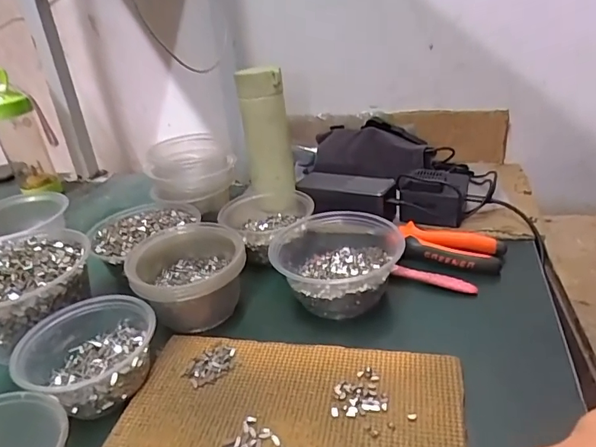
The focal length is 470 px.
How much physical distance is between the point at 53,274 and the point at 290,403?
10.19 inches

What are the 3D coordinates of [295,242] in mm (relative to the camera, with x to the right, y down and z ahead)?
(-2, 21, 540)

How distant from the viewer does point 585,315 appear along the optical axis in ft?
1.52

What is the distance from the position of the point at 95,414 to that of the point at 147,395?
42 millimetres

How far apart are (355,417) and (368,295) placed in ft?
0.42

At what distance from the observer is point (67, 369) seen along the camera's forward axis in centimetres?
42.1

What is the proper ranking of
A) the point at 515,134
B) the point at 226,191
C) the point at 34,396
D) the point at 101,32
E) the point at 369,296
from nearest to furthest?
the point at 34,396 < the point at 369,296 < the point at 226,191 < the point at 515,134 < the point at 101,32

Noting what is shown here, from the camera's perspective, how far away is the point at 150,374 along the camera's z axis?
0.42 m

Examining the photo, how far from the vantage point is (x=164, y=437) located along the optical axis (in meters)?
0.36

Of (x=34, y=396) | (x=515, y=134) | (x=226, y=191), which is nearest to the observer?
(x=34, y=396)

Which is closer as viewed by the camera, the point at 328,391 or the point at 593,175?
the point at 328,391

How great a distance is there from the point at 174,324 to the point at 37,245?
0.17 m

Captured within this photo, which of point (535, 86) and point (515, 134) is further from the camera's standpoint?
point (515, 134)

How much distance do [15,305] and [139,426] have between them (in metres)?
0.16

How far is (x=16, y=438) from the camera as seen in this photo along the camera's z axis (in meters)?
0.35

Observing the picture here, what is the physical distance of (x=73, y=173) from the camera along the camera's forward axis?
0.84 m

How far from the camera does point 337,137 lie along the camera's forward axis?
2.381 feet

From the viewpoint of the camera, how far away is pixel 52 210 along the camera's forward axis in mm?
661

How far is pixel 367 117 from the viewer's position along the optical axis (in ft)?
2.38

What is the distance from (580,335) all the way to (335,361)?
0.24 metres

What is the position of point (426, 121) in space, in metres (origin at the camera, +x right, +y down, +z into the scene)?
(0.201, -0.160, 0.733)

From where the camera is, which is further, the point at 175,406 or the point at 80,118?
the point at 80,118

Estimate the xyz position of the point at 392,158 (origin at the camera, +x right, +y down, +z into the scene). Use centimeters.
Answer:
(13.6, -9.4, 67.7)
